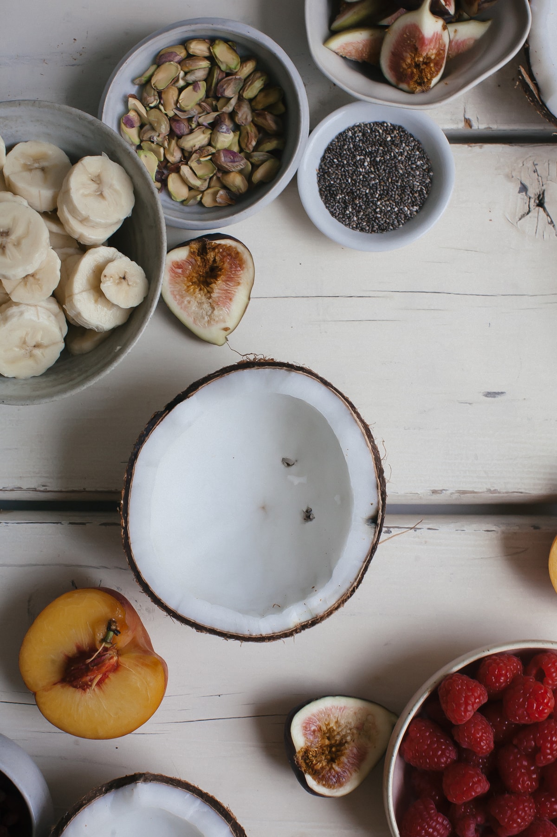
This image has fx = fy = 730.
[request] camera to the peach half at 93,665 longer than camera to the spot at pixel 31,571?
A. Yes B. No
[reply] B. No
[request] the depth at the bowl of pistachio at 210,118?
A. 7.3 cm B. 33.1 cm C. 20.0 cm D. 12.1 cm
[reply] B. 33.1 cm
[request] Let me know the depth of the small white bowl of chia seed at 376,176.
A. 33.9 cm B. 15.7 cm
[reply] A. 33.9 cm
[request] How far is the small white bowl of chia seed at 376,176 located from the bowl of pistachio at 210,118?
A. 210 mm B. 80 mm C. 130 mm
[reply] B. 80 mm
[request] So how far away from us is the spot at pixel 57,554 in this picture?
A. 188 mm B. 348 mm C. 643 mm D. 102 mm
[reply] B. 348 mm
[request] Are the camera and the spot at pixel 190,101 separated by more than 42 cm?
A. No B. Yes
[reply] A. No
